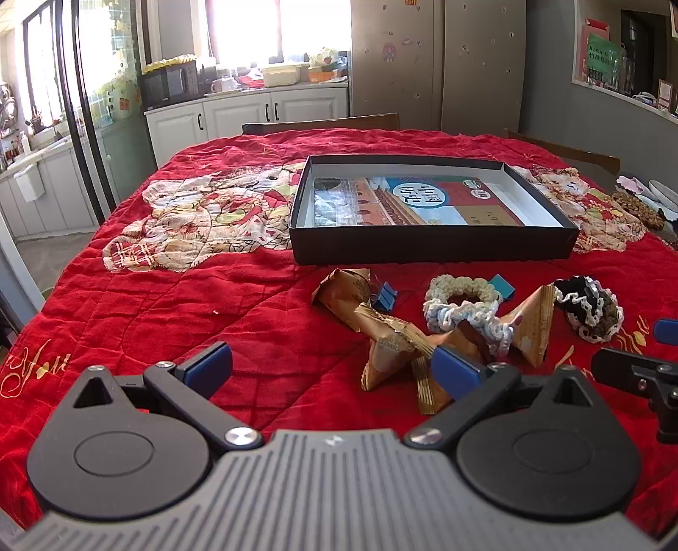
Depth of the surface at (226, 14) from the viewer? Report lengths in centimeters. Format: JSON
Answer:
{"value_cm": 165.8}
Depth of the surface at (481, 248) from the viewer? Report lengths in centimeters. Format: JSON
Answer:
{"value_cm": 29.2}
Depth of the surface at (324, 97) from the viewer? Report lengths in centimeters. Format: JSON
Answer:
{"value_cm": 167.4}
